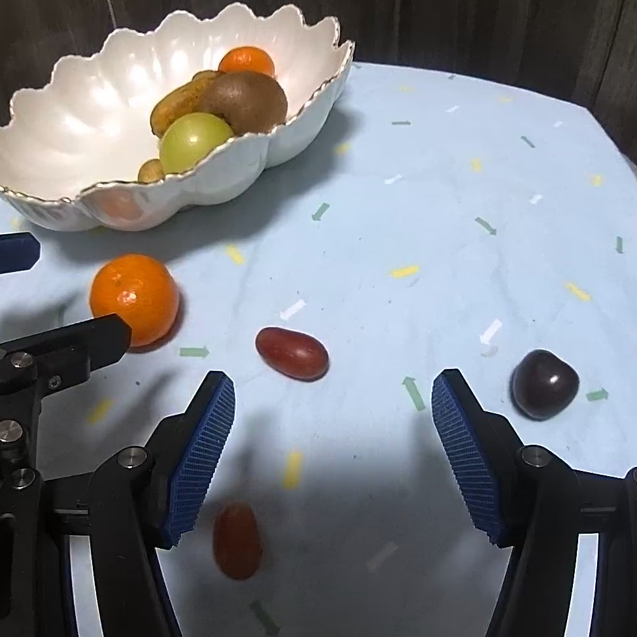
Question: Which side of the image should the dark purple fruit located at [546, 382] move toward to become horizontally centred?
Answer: left

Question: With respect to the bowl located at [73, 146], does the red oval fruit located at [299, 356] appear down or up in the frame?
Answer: down

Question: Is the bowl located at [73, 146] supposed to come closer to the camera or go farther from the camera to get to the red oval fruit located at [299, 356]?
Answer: closer

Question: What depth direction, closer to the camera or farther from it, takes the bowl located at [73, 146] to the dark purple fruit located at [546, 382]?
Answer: closer

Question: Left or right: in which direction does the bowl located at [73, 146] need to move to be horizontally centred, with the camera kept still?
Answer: right

